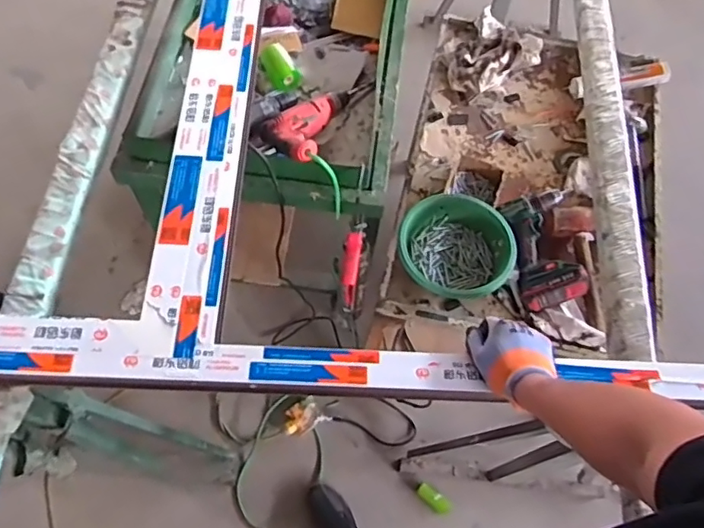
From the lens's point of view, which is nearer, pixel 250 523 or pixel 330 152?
pixel 330 152

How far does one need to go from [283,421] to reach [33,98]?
5.428 feet

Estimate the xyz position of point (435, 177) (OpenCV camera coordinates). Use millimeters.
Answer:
(186, -192, 1273)

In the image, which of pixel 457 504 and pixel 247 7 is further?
pixel 457 504

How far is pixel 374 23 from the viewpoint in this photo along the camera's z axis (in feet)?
4.215

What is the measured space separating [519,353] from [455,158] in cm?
65.8

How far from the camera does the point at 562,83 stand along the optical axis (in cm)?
143.3

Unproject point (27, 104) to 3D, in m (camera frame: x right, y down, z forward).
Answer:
(-1.271, -0.625, 2.243)

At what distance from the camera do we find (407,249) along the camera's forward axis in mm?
1135

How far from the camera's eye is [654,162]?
4.319ft

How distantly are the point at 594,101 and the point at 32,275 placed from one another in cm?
103.3

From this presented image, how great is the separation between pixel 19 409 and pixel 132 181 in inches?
19.30

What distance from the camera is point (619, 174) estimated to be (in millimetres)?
1024

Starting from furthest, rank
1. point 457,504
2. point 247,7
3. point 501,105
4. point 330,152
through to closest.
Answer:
point 457,504
point 501,105
point 330,152
point 247,7

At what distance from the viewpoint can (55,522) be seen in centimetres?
145.8

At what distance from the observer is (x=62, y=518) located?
1452 mm

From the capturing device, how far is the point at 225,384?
74.8 centimetres

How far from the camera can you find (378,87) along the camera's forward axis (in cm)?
121.6

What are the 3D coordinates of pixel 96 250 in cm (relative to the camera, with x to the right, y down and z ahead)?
(-80.7, -4.2, 180.5)

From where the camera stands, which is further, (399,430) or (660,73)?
(399,430)

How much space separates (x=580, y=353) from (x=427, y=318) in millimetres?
295

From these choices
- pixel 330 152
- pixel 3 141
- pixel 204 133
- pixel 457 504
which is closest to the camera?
pixel 204 133

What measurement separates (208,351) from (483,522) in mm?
1085
